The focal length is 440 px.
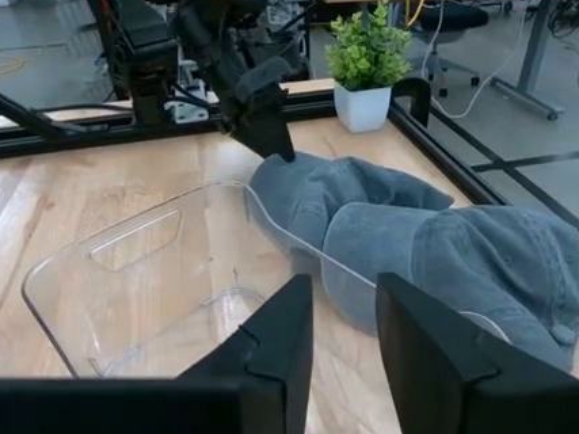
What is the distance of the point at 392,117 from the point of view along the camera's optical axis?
689 millimetres

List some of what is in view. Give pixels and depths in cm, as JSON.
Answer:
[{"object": "hat", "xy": [433, 248], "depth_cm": 33.1}]

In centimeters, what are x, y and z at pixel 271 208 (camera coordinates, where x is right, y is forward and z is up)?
(-1.8, 45.2, 0.9)

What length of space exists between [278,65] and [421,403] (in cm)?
40.6

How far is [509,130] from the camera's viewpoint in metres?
2.790

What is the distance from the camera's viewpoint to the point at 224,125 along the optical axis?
0.548 metres

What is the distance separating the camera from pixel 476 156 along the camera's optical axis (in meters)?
2.543

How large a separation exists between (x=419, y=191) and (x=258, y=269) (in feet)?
0.589

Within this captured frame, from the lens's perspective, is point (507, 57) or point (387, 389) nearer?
point (387, 389)

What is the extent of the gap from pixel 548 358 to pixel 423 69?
11.195 feet

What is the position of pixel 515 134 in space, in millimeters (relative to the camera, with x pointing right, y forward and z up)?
(1442, 2748, 522)

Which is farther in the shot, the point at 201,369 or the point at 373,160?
the point at 373,160

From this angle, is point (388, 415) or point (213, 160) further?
point (213, 160)

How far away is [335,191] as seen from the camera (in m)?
0.427

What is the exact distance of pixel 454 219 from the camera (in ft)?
1.153

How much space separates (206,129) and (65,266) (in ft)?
1.053

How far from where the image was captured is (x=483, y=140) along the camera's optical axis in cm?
270.6

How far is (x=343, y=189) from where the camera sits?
43.0 cm
